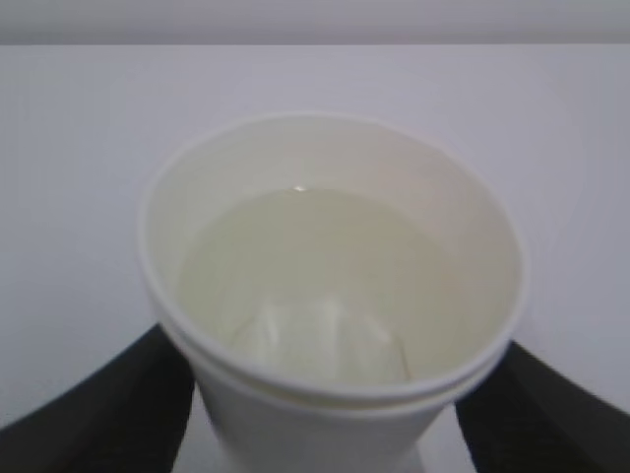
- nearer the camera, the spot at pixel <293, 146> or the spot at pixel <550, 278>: spot at pixel <293, 146>
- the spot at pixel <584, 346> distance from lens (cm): 18.2
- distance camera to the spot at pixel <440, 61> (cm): 36.2
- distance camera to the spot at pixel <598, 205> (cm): 24.6
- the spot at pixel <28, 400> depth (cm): 15.5
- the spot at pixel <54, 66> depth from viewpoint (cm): 32.1
